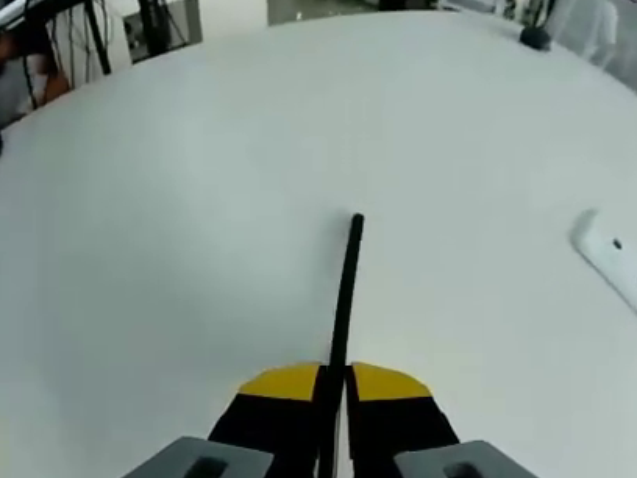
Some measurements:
Which is at a greater distance from the camera, the point at (294, 55) or the point at (233, 322)?
=> the point at (294, 55)
What distance is the point at (44, 217) from the camera at? Round it. Say it as you would aloud.
=> eighteen centimetres
Along the viewing direction, how far away is the point at (327, 211)? Round it. Say it as you would aloud.
=> eighteen centimetres
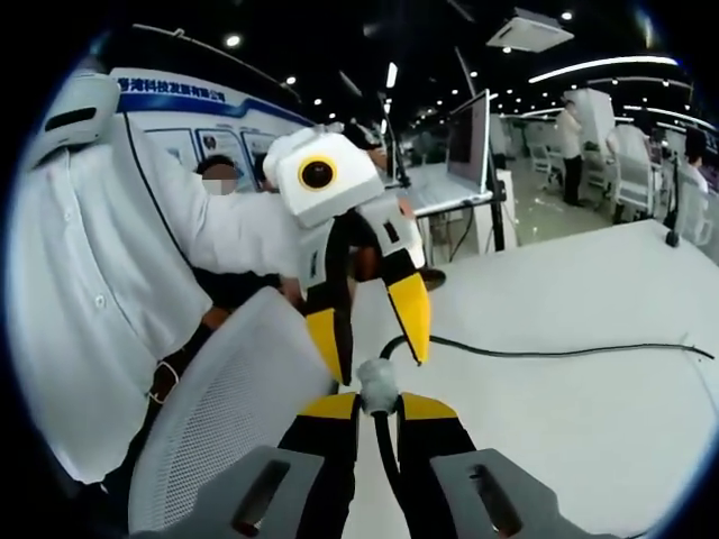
Which is at a greater distance from the camera, the point at (537, 198) or the point at (196, 154)?
=> the point at (537, 198)
What distance is the point at (492, 185) from the camera at? Round it. Say it as you would aloud.
=> fifty-two centimetres
Along the viewing direction, how far away is the point at (261, 325)? Round it. Say it as you would aloud.
=> thirty centimetres
